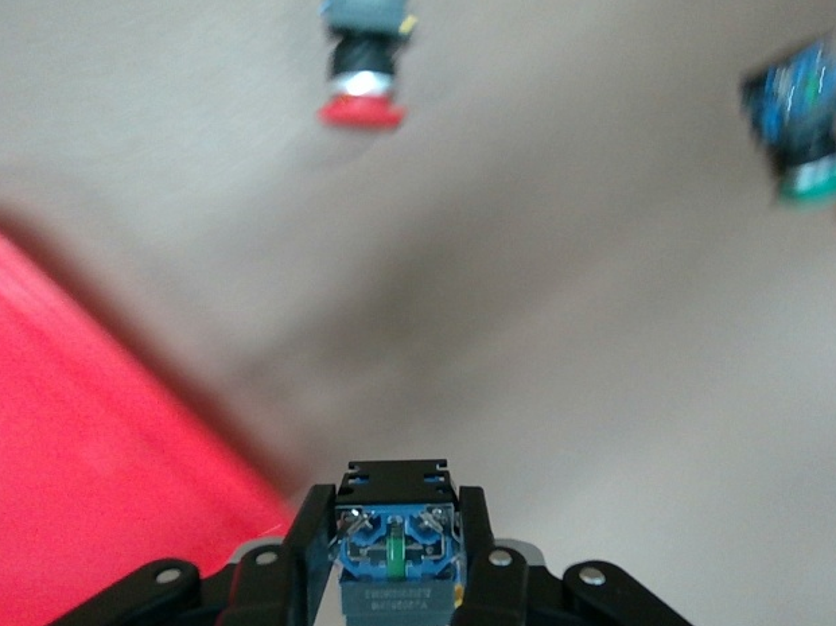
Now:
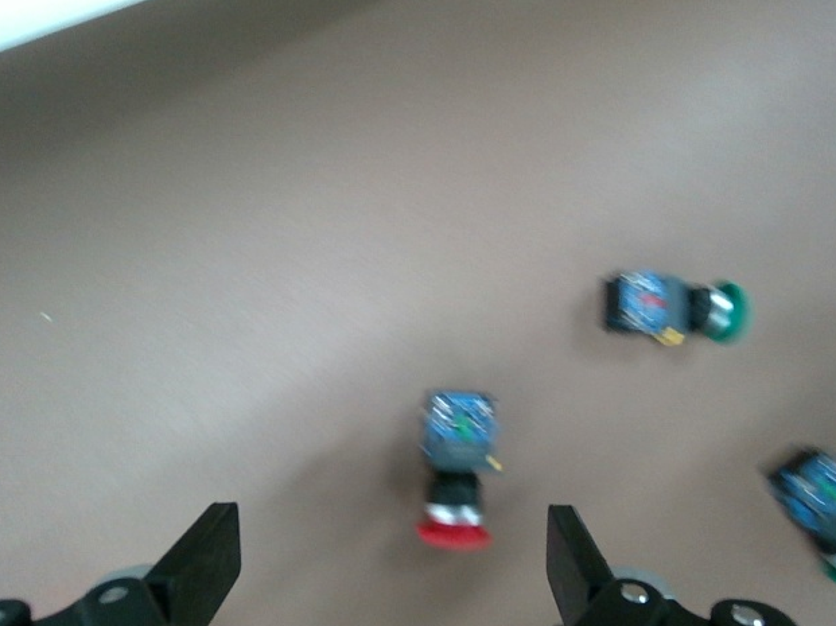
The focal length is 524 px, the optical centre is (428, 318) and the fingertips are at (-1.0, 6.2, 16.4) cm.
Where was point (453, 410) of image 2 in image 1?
out of view
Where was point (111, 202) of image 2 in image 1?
out of view
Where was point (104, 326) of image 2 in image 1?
out of view
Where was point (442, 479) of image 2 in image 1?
[345, 43]
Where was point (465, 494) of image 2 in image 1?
[371, 60]
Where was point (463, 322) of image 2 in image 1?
out of view
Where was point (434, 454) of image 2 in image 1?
[333, 5]
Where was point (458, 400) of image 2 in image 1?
out of view
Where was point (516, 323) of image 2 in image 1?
out of view
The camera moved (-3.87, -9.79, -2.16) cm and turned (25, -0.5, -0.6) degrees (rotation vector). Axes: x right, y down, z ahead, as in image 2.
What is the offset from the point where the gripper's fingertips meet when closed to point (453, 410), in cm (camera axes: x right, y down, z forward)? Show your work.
Same point in image 1: out of view, so can't triangulate
Estimated depth ≈ 27.8 cm
Right of the camera = (x - centre x) × depth / focal length = (453 - 428) × 27.8 / 524 = 1.3 cm
Down from the camera = (y - centre y) × depth / focal length = (410 - 318) × 27.8 / 524 = 4.9 cm
Offset = (right, down, depth) - fingertips = (1.3, 4.9, 27.8) - (-1.0, 6.2, 16.4) = (2.3, -1.3, 11.4) cm
Would the fingertips close on that exact spot? no
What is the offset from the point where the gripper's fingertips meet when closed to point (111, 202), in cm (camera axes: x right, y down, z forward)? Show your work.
Same point in image 1: out of view, so can't triangulate
Estimated depth ≈ 27.8 cm
Right of the camera ≈ -17.0 cm
Down from the camera ≈ -6.2 cm
Offset = (right, down, depth) - fingertips = (-17.0, -6.2, 27.8) - (-1.0, 6.2, 16.4) = (-16.0, -12.4, 11.4) cm
Would the fingertips close on that exact spot? no
